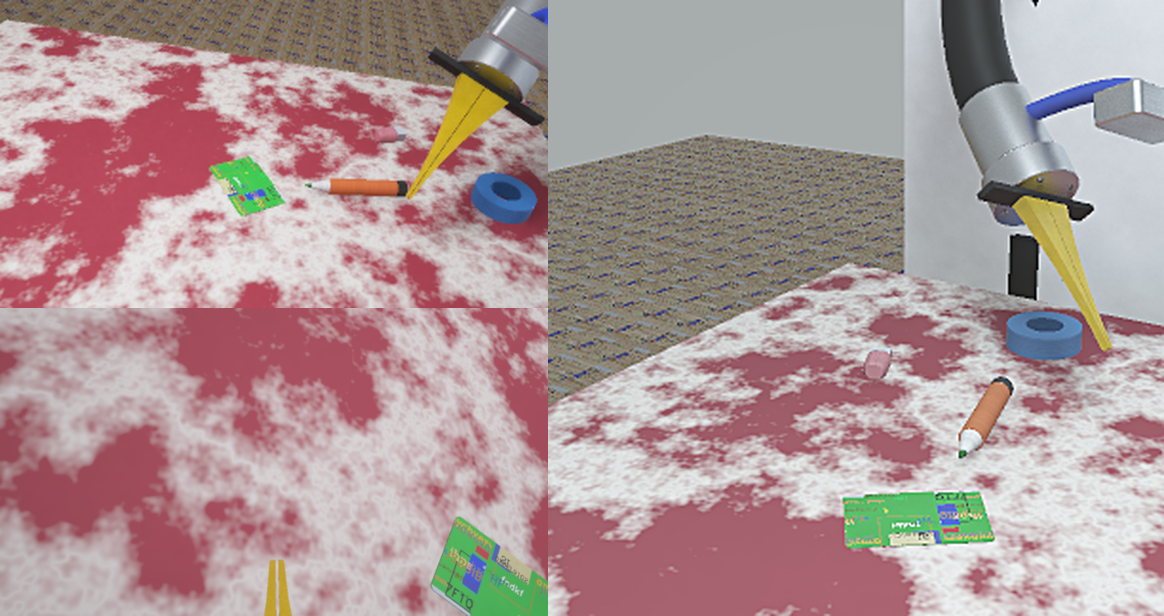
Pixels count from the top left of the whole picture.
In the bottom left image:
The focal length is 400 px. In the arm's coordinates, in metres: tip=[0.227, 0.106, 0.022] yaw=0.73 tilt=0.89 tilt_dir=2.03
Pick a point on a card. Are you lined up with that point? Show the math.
Card: at (486, 576)
Going straight down, the gripper lands at: (235, 582)
Offset right in the image ≈ 0.156 m
Offset up in the image ≈ 0.005 m
Image right, in the arm's axes = (cos(yaw), sin(yaw)) = (cos(0.73), sin(0.73)) = (0.745, 0.667)
Image up, in the arm's axes = (-sin(yaw), cos(yaw)) = (-0.667, 0.745)
Move = offset right × image right + offset up × image up = 0.156 × (0.745, 0.667) + 0.005 × (-0.667, 0.745) = (0.113, 0.108) m
Target = tip + move = (0.227, 0.106) + (0.113, 0.108) = (0.340, 0.214) m
Length of the move = √(0.113² + 0.108²) = 0.156 m
Lined up (within 0.02 m)? 0.156 ≥ 0.02, so no
